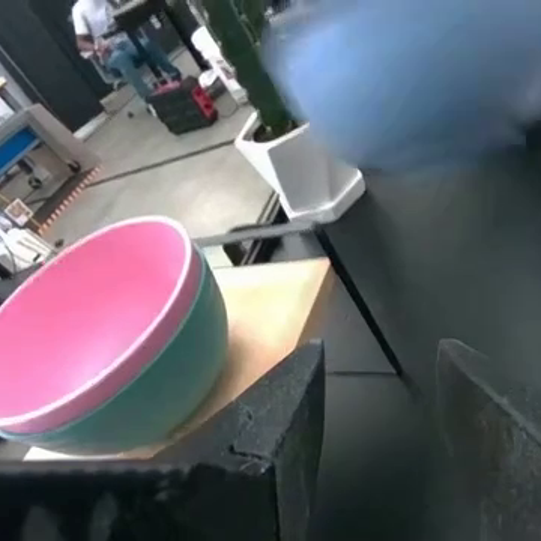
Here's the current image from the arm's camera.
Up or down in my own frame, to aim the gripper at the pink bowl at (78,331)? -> Down
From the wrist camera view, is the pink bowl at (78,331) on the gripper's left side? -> Yes
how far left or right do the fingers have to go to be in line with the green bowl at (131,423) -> Left by 11.9 cm
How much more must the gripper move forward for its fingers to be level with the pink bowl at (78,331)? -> 20.6 cm
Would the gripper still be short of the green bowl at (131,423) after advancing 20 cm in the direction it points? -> No
